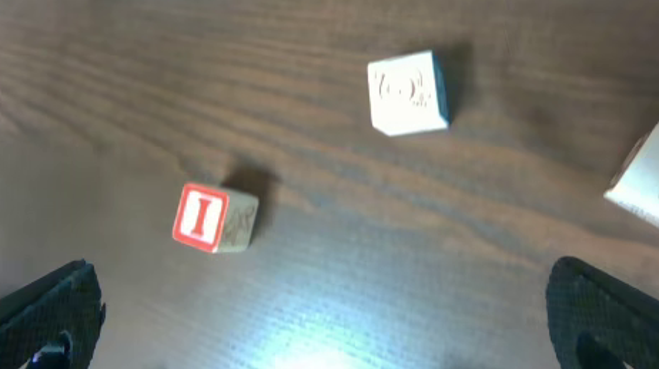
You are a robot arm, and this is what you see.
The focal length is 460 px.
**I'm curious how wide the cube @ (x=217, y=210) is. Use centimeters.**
about 4.1 cm

